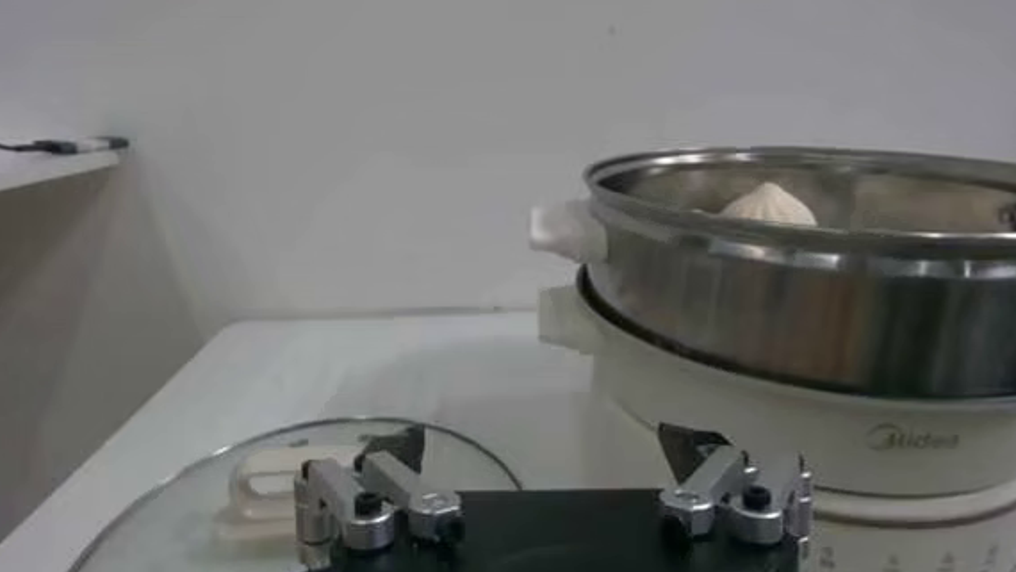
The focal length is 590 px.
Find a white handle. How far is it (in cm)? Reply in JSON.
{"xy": [565, 232], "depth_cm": 34.2}
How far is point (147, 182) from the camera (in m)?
0.661
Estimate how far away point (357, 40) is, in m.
0.620
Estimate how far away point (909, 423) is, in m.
0.257
